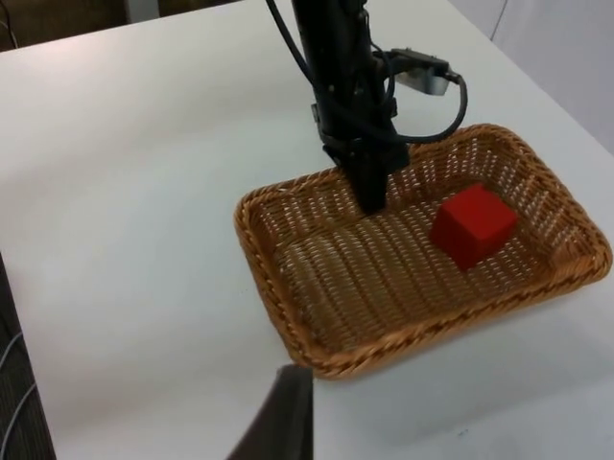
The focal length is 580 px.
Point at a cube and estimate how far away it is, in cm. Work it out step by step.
Location: (472, 223)
Edges: (445, 252), (499, 198)
Span in the image = √((499 - 445)² + (252 - 198)²) = 76 px
True span ≈ 7.4 cm
Distance = focal length × true span / span in the image = 580 × 7.4 / 76 = 56.5 cm
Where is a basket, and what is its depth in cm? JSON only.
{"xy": [317, 355], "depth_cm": 46.4}
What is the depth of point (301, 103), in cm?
73.5
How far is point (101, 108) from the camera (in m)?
0.694
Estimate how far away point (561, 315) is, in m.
0.589
